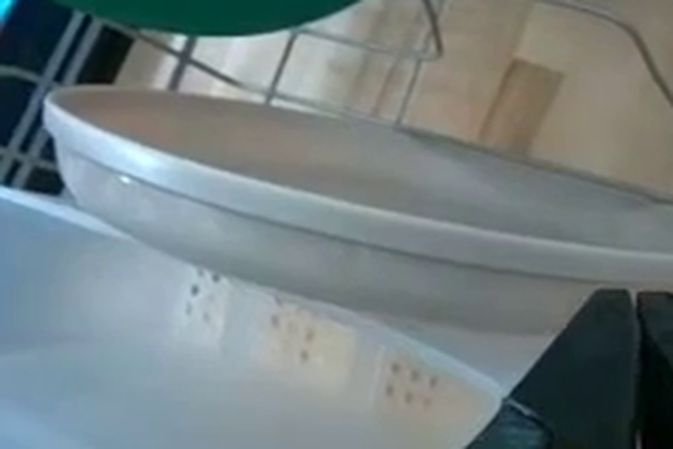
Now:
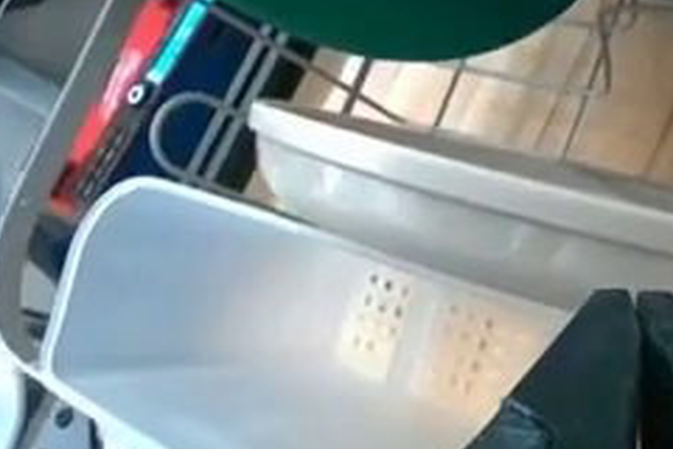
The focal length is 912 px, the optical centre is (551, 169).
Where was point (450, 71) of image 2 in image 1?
[285, 35]
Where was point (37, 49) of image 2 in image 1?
out of view
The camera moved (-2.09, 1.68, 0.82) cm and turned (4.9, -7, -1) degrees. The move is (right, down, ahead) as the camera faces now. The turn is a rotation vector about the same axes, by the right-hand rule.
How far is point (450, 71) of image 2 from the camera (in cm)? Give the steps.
Same point in image 1: (285, 35)
Lens distortion: small
Corrected for the turn = (285, 35) rotated by (-4.9, 7, 1) degrees = (406, 113)
Shift in x = 406 - 450 = -44 px
Pixels from centre = 406 - 551 = -145 px
Depth = (focal length * move right - pixels from centre * move ahead) / shift = (912 * (-2.09) - (-145) * 0.82) / (-44) = (-1906.08 - (-118.9)) / (-44) = -1787.18 / (-44) = 40.6 cm
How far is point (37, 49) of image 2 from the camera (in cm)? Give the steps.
Same point in image 1: out of view, so can't triangulate
Depth ~ 194.8 cm
